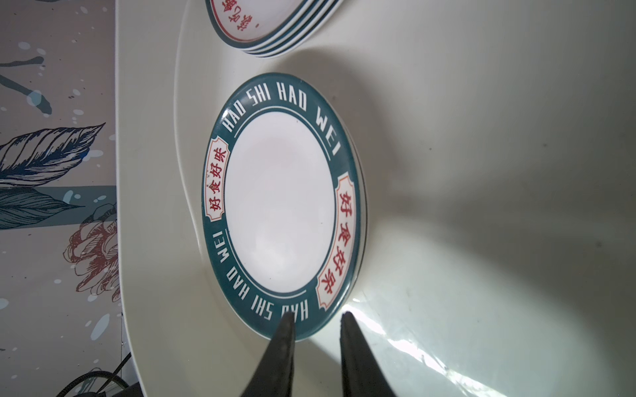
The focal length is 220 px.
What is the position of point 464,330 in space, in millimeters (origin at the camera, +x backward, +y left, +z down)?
(-113, -75, 64)

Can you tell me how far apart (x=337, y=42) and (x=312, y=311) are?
0.548ft

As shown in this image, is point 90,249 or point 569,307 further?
point 90,249

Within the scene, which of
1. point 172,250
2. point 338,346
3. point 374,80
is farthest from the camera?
point 172,250

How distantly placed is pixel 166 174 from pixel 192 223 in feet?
0.184

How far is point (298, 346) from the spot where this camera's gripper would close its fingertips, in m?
0.117

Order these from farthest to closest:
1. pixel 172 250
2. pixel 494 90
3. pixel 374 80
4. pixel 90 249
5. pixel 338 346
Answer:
pixel 90 249 → pixel 172 250 → pixel 338 346 → pixel 374 80 → pixel 494 90

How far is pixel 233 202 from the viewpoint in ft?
0.710

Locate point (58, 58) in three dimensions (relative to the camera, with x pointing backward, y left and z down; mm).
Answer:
(-458, 529, -262)

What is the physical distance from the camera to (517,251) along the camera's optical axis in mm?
99

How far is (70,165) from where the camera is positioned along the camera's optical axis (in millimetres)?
502

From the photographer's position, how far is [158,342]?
0.202 metres

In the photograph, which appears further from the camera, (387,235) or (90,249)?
(90,249)

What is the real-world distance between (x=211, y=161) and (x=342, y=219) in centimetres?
15.4

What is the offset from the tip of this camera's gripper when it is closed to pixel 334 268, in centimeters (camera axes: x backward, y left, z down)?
(-4.2, -1.2, -0.8)

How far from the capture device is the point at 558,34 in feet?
0.285

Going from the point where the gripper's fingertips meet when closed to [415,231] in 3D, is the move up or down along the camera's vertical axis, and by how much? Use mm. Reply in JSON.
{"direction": "up", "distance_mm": 32}

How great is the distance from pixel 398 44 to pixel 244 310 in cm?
21.3

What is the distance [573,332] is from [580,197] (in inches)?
2.00

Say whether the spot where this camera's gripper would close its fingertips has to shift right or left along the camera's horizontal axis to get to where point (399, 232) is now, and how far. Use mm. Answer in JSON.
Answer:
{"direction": "right", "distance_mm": 50}

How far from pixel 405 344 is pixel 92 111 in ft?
2.390

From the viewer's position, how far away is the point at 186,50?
21.2 centimetres

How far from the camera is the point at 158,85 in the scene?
0.672 feet

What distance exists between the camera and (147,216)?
0.216 meters

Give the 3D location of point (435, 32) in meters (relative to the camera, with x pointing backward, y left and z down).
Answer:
(-0.112, -0.059, -0.076)

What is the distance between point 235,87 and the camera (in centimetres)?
23.0
